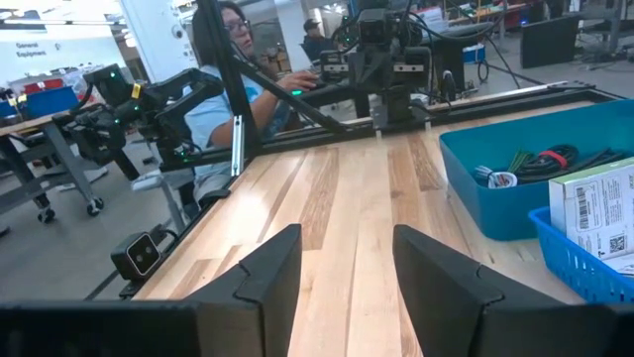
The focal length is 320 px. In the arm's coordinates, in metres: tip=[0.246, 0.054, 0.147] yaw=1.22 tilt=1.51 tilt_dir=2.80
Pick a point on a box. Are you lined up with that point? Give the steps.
Box: pixel (590, 193)
Spot straight below the gripper: below the picture
Offset right in the picture ≈ 0.187 m
Offset up in the picture ≈ 0.129 m
Picture right, in the arm's axes = (cos(yaw), sin(yaw)) = (cos(1.22), sin(1.22)) = (0.344, 0.939)
Picture up, in the arm's axes = (-sin(yaw), cos(yaw)) = (-0.939, 0.344)
Move = offset right * picture right + offset up * picture up = 0.187 * (0.344, 0.939) + 0.129 * (-0.939, 0.344) = (-0.057, 0.220) m
Goal = tip + move = (0.246, 0.054) + (-0.057, 0.220) = (0.189, 0.274) m
Length of the move = sqrt((-0.057)^2 + 0.220^2) = 0.227 m
Lined up (within 0.02 m)? 0.227 >= 0.02, so no
